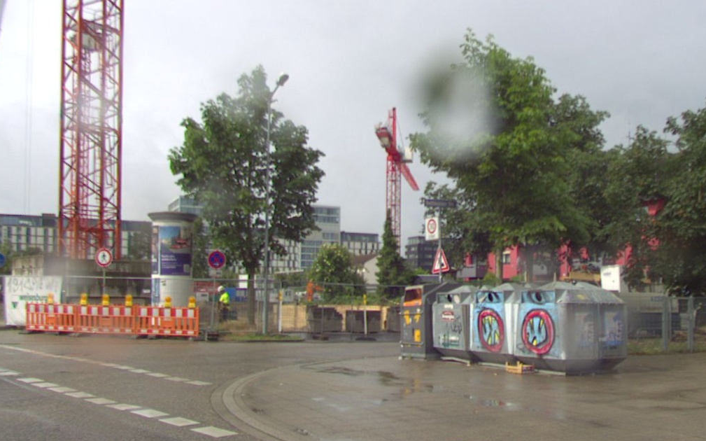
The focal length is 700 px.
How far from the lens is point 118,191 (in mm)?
32712

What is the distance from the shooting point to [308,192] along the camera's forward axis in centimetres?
2687

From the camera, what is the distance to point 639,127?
70.2ft

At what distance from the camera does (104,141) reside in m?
34.4

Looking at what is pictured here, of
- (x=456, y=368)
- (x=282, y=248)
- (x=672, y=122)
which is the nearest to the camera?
(x=456, y=368)

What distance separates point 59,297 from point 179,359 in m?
10.7

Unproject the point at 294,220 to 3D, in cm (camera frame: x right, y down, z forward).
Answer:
(-213, 2, 2601)

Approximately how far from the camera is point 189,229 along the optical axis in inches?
982

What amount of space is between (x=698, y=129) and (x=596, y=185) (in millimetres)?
6148

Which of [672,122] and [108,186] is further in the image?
[108,186]

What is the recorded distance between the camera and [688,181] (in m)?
20.4

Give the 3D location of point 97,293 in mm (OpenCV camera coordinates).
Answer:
(-10716, 3021, 29912)

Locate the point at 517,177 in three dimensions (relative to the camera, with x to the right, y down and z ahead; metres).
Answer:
(4.46, -1.13, 18.80)

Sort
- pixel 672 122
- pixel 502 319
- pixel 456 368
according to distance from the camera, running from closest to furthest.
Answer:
1. pixel 502 319
2. pixel 456 368
3. pixel 672 122

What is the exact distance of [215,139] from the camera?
2471 cm

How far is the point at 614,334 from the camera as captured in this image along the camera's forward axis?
1194 centimetres

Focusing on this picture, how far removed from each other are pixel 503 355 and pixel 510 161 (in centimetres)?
508

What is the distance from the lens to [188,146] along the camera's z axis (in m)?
24.4

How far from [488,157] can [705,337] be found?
10.0 meters

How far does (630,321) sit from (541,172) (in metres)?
7.41

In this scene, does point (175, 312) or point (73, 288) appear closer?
point (175, 312)

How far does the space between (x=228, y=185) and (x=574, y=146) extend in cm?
1187

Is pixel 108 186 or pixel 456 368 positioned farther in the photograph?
pixel 108 186
